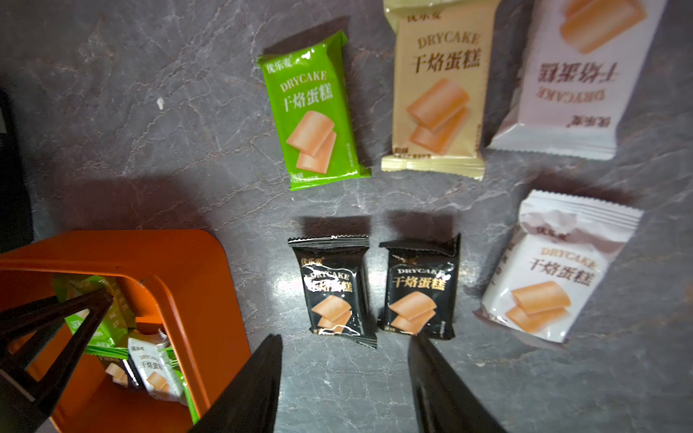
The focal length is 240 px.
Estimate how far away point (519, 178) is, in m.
0.138
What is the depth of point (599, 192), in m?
0.132
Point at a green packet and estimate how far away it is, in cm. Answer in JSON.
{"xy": [304, 74], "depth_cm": 13.1}
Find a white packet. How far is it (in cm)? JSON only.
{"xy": [574, 232], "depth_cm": 13.0}
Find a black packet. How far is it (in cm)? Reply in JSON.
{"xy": [330, 256], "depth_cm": 16.3}
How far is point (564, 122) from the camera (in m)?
0.113
